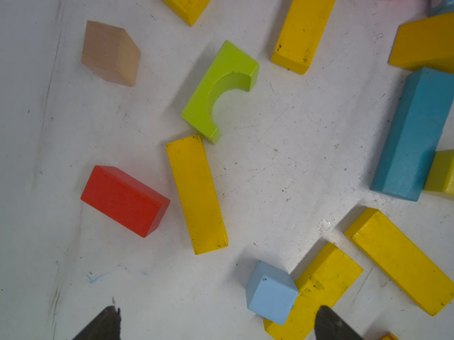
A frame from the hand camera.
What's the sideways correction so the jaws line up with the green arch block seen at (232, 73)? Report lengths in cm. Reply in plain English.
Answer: The lateral move that lines the hand up with the green arch block seen at (232, 73) is 1.5 centimeters right.
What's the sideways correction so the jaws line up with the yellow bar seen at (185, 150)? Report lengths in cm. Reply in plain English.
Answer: The lateral move that lines the hand up with the yellow bar seen at (185, 150) is 2.1 centimeters left.
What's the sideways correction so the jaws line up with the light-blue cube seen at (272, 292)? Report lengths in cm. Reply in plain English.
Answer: The lateral move that lines the hand up with the light-blue cube seen at (272, 292) is 4.7 centimeters right.
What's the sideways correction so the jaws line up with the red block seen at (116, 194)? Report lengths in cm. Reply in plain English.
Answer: The lateral move that lines the hand up with the red block seen at (116, 194) is 7.3 centimeters left.
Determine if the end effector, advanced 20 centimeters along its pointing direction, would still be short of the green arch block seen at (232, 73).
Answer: nope
